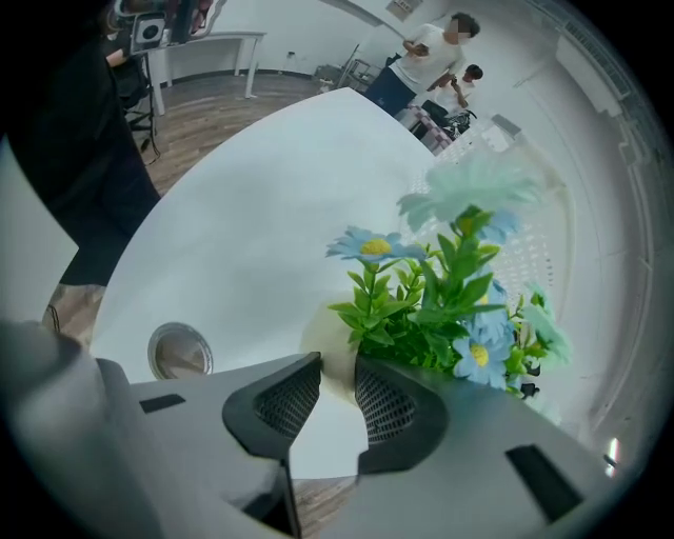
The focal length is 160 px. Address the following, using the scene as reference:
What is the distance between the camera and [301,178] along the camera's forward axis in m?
0.215

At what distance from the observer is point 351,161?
24.9 cm

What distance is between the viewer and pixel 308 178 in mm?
218

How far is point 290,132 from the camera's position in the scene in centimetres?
19.3

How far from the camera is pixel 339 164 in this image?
0.240m

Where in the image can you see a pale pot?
(319,348)
